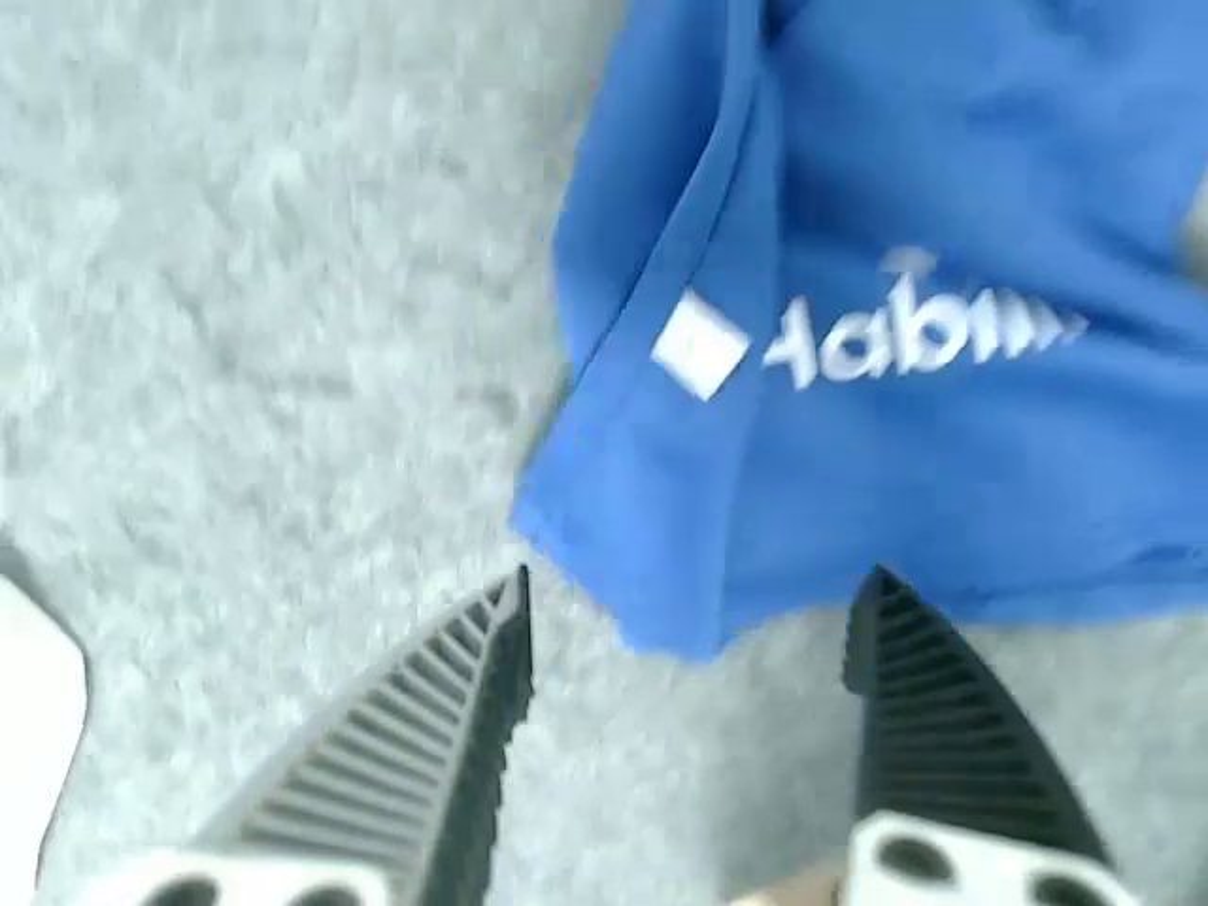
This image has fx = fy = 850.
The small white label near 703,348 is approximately 2 centimetres in width.
